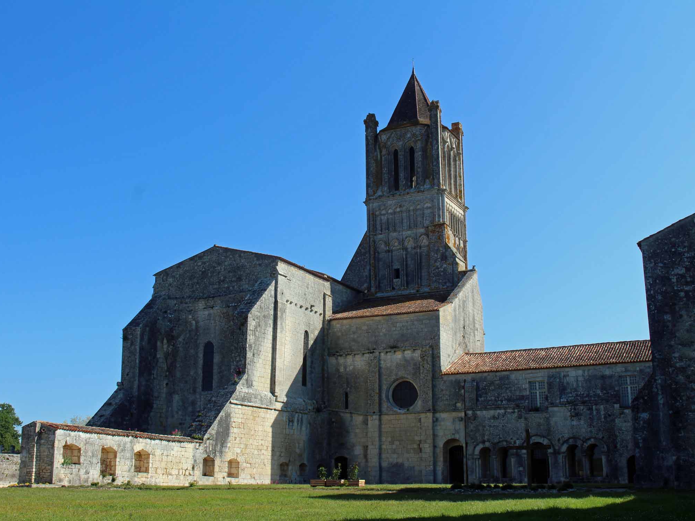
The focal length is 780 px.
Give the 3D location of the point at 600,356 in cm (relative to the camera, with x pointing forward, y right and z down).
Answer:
(3637, 1166, 442)

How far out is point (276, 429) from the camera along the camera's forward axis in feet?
124

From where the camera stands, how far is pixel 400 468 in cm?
3872

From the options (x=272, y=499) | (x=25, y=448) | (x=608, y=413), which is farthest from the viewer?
(x=608, y=413)

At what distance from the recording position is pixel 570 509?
54.6 feet

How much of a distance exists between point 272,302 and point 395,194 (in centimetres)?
1428

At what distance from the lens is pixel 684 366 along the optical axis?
74.9 ft

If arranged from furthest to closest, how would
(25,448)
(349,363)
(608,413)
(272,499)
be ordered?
(349,363)
(608,413)
(25,448)
(272,499)

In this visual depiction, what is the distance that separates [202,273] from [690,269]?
25.6 meters

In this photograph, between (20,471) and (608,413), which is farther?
(608,413)

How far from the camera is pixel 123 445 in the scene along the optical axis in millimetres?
28413

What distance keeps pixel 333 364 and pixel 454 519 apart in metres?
27.3

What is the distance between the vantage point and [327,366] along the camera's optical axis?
42208mm

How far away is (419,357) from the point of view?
131ft

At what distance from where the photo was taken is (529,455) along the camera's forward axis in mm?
27334

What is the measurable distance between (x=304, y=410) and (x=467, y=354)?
30.0 ft

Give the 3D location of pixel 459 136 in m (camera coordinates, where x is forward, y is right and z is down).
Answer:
(53.29, 7.57, -8.42)

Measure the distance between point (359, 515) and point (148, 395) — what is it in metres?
26.1

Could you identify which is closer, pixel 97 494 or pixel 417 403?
pixel 97 494

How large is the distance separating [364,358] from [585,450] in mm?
12028

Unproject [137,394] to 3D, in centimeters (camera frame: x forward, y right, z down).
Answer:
(3881, -1040, 666)

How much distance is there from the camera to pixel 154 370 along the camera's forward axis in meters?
40.2

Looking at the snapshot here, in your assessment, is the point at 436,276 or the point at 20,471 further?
the point at 436,276
